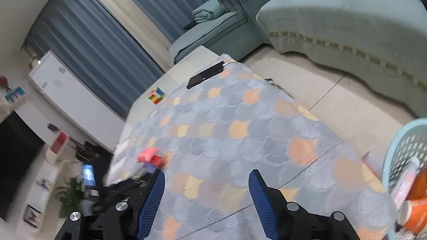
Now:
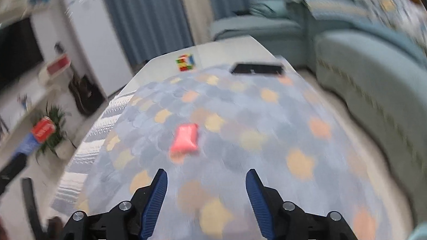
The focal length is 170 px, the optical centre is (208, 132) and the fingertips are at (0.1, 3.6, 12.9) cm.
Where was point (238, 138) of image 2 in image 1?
[197, 133]
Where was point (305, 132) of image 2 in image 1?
[240, 106]
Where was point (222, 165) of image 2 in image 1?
[191, 155]
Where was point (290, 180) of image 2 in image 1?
[235, 145]
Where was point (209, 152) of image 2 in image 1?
[183, 150]
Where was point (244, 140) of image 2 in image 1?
[201, 132]
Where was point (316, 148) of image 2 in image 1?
[249, 115]
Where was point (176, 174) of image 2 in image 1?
[168, 173]
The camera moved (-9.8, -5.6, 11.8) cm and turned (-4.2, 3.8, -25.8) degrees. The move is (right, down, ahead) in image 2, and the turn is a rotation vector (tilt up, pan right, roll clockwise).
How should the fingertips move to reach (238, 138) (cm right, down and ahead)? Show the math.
Same point in image 1: (197, 133)
Lens distortion: small
Without the rotation = (197, 133) rotated by (4.2, -3.8, 25.8) degrees = (189, 113)
Disparity in x = 189 − 238 = -49 px
Pixels from centre = 189 − 208 = -19 px
Depth = (focal length × move right − pixels from centre × move ahead) / disparity = (170 × (-9.8) − (-19) × 11.8) / (-49) = (-1666 − (-224.2)) / (-49) = -1441.8 / (-49) = 29.4 cm
Right of the camera = (x − centre x) × depth / focal length = (238 − 208) × 29.4 / 170 = 5.2 cm
Down from the camera = (y − centre y) × depth / focal length = (138 − 132) × 29.4 / 170 = 1.0 cm
Offset = (right, down, depth) − fingertips = (5.2, 1.0, 29.4) − (0.1, 3.6, 12.9) = (5.1, -2.6, 16.5) cm
Is that point where the fingertips would close? no
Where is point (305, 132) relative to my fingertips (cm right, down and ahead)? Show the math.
Same point in image 1: (240, 106)
Lens distortion: too large to triangulate
Estimated depth ≈ 26.6 cm
Right of the camera ≈ 17.3 cm
Down from the camera ≈ -0.1 cm
Offset = (right, down, depth) − fingertips = (17.3, -0.1, 26.6) − (0.1, 3.6, 12.9) = (17.2, -3.7, 13.7) cm
Is that point where the fingertips would close? no
